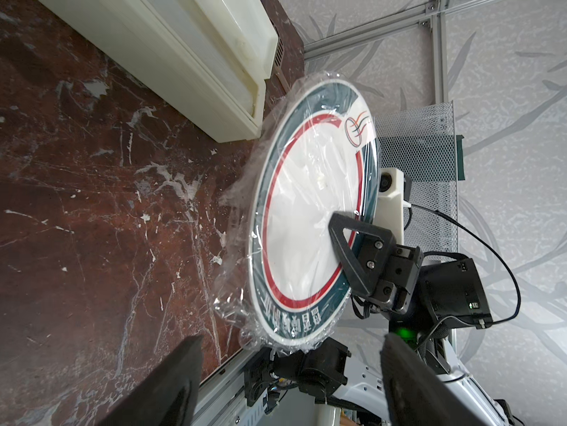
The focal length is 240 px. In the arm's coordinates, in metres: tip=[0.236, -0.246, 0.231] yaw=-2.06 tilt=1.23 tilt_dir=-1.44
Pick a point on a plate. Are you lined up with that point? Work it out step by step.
Plate: at (302, 222)
Where the gripper would land if lowered straight down: (29, 296)
Error right in the image ≈ 0.071 m
Error up in the image ≈ 0.052 m
Image right, in the arm's axes = (cos(yaw), sin(yaw)) = (cos(-2.06), sin(-2.06)) = (-0.470, -0.883)
Image up, in the arm's axes = (-sin(yaw), cos(yaw)) = (0.883, -0.470)
Move = error right × image right + error up × image up = 0.071 × (-0.470, -0.883) + 0.052 × (0.883, -0.470) = (0.013, -0.087) m
New position = tip + move = (0.236, -0.246) + (0.013, -0.087) = (0.249, -0.333) m
Length of the move = √(0.013² + (-0.087)²) = 0.088 m
Lined up (within 0.02 m)? 0.088 ≥ 0.02, so no
